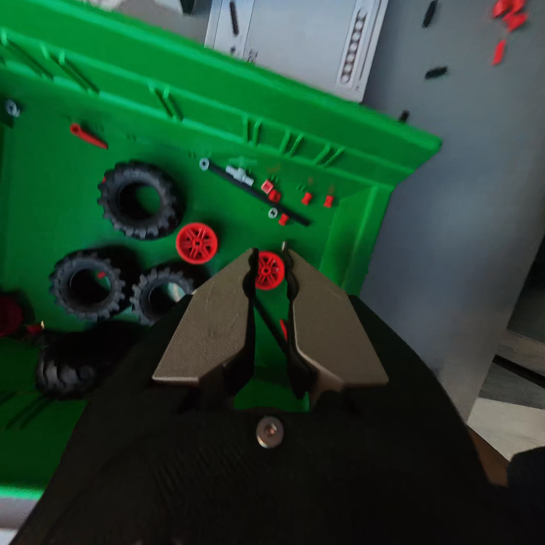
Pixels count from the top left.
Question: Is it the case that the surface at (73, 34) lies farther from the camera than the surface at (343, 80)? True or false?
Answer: false

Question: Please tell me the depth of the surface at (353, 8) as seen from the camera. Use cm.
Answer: 17.5

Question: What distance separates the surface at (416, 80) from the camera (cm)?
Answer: 19.7

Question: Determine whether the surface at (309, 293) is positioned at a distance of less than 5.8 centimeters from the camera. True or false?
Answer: false

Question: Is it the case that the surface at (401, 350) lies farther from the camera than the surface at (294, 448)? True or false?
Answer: true

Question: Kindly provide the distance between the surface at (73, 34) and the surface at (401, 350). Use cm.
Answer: 17.2

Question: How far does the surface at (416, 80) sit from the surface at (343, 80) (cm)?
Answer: 7.3

